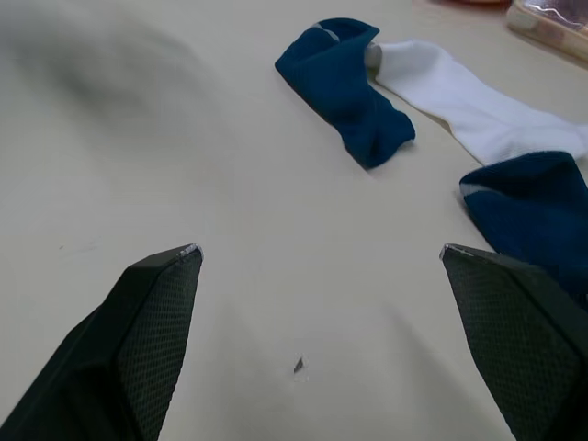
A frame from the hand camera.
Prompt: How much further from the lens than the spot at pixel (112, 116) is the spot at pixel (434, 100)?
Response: 5.0 centimeters.

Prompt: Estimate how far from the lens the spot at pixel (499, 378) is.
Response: 7.4 centimeters.

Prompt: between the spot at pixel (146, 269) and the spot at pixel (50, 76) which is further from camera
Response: The spot at pixel (50, 76).

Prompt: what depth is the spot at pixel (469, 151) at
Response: 25.4 centimeters.

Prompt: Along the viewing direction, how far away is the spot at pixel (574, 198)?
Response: 21.1 centimeters.

